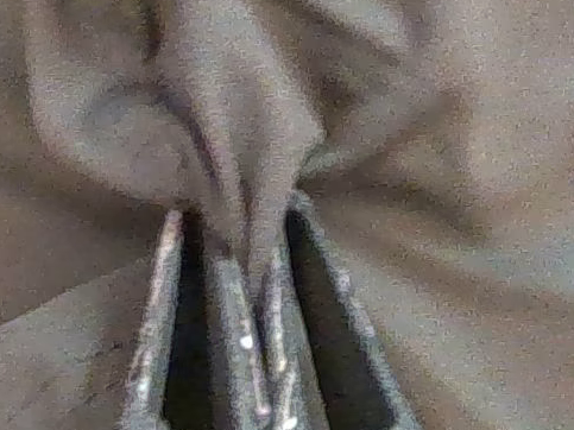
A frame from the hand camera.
Point <220, 74> — depth? Answer in cm.
13.3 cm
What's the depth to point <523, 342>? Answer in cm.
15.5 cm
Give the depth of point <218, 1> relative to the camera. Answer in cm.
13.7 cm
Measure how far point <553, 82> and point <220, 74> are from each other. Answer in cm.
6.7 cm
So how far away from us is point <454, 260> in this picture? Answer in cm.
15.4 cm
